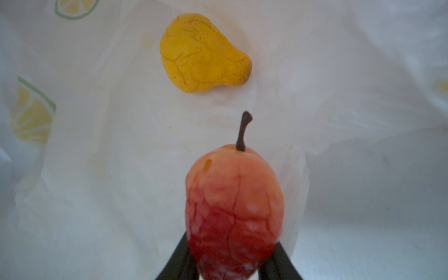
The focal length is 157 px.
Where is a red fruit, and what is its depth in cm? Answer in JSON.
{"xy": [234, 206], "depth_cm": 6.1}
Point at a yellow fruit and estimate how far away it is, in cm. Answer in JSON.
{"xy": [205, 53], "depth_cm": 13.3}
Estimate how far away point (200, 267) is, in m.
0.06
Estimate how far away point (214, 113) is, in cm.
17.2
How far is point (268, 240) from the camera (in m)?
0.06
